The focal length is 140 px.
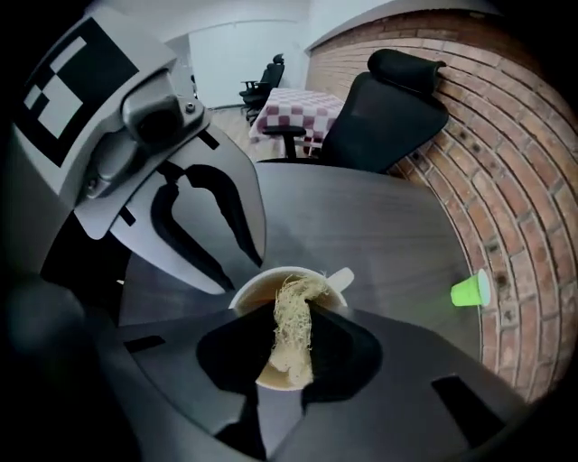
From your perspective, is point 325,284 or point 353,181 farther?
point 353,181

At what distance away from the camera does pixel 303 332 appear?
0.082 meters

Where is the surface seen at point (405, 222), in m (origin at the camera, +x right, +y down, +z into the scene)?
(0.268, -0.027, 0.263)

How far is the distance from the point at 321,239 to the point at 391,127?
544 millimetres

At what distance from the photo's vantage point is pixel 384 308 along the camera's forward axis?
175mm

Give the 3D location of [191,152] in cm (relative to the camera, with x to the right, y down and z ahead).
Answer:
(-6.5, -5.3, 6.9)

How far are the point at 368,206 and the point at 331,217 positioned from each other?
0.325ft

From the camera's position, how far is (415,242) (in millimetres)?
240

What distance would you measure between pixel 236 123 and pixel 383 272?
300.8cm

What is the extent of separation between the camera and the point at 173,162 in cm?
6.4

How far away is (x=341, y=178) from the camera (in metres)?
0.307

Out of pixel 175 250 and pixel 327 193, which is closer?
pixel 175 250

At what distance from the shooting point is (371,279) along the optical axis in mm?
196

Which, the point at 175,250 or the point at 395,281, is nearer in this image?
the point at 175,250

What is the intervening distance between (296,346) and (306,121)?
0.929 meters

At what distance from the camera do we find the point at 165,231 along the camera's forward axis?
73 mm

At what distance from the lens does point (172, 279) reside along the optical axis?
0.165 meters
